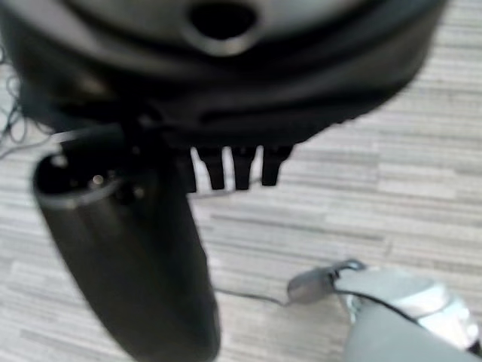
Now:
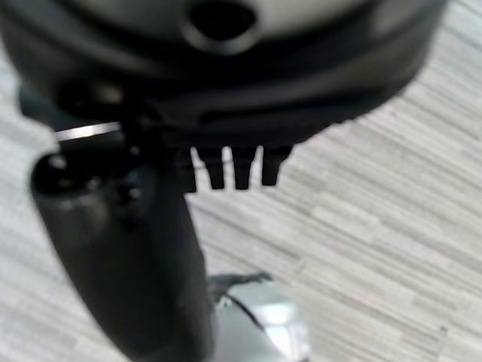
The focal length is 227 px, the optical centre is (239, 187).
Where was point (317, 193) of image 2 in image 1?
[374, 167]
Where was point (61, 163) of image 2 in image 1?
on the gripper
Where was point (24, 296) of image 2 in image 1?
hidden
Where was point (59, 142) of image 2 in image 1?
on the gripper
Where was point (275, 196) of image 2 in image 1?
[332, 185]
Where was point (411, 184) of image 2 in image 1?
[472, 123]
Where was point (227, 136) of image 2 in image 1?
on the gripper
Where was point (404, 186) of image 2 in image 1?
[466, 128]
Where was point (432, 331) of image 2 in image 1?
out of view
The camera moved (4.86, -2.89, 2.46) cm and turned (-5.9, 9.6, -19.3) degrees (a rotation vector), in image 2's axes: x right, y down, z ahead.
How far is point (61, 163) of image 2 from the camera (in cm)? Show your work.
Match in image 1: it moves with the camera, so can't triangulate
Depth ≈ 5.0 cm
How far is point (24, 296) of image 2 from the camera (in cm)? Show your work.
Match in image 1: hidden, so can't triangulate
Depth ≈ 58.5 cm
